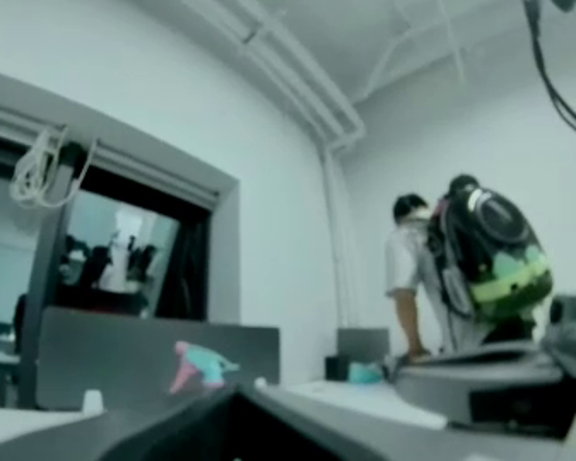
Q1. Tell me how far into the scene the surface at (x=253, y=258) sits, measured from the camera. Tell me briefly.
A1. Looks like 1.25 meters.

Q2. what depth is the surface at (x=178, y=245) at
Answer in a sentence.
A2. It's roughly 1.39 meters from the lens.

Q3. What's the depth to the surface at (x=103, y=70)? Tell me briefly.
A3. Around 0.84 meters.

